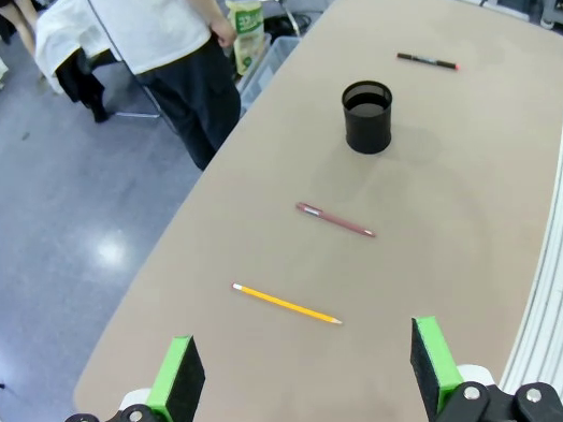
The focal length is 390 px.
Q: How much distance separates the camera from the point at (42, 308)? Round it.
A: 181 cm
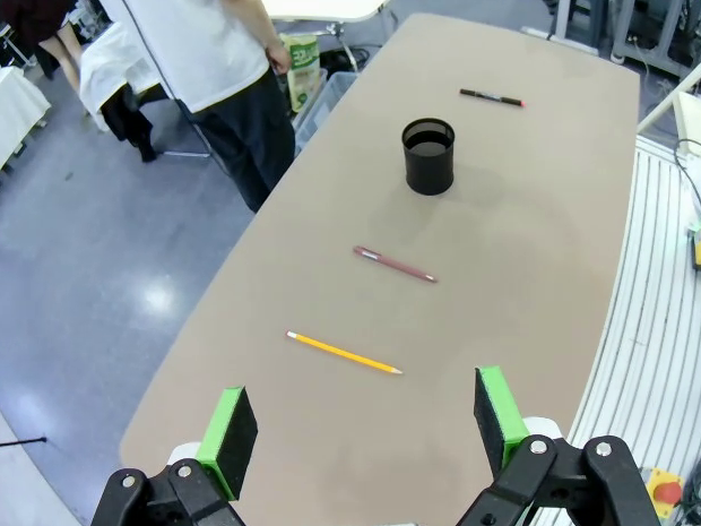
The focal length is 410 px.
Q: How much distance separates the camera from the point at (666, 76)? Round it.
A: 180 cm
